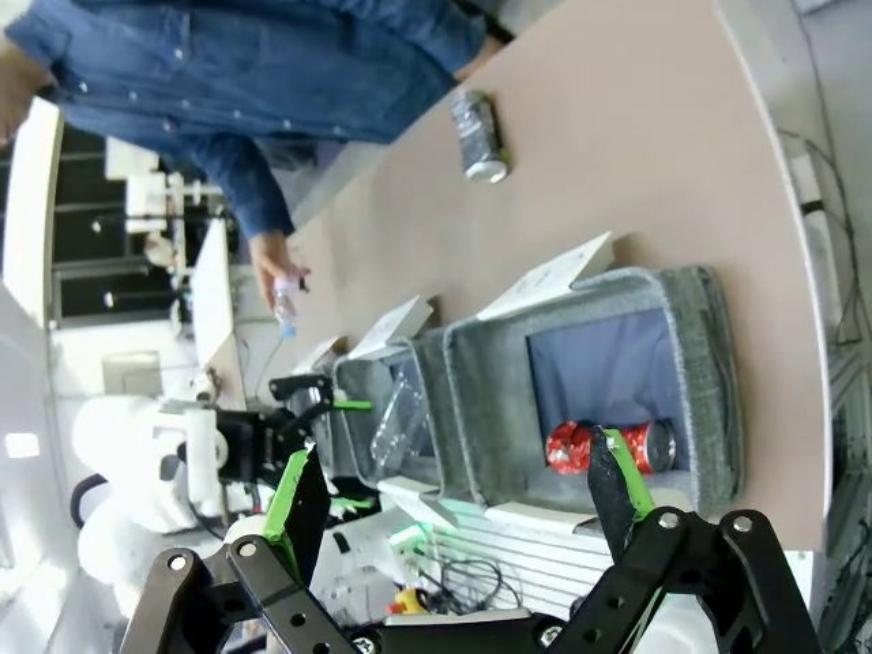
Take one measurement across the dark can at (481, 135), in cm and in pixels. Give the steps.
Actual size ≈ 4.9 cm
Edges: (459, 141), (498, 132)
Size in pixels = √((498 - 459)² + (141 - 132)²) = 40 px
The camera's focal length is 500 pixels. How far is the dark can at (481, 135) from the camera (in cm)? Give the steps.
Distance from the camera = focal length × actual size / size in pixels = 500 × 4.9 / 40 = 61.2 cm
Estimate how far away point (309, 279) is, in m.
1.169
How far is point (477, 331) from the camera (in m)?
0.572
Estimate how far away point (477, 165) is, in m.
0.565
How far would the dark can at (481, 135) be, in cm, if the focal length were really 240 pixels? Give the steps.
Distance from the camera = focal length × actual size / size in pixels = 240 × 4.9 / 40 = 29.4 cm
